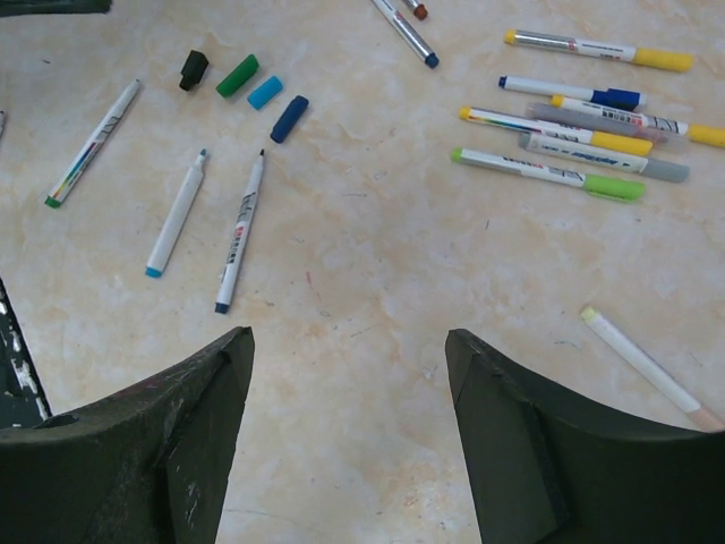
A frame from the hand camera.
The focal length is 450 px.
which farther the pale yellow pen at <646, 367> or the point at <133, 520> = The pale yellow pen at <646, 367>
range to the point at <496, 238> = 0.33m
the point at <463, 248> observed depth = 0.33m
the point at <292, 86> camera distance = 0.37m
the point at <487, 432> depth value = 0.11m
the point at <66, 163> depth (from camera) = 0.38m
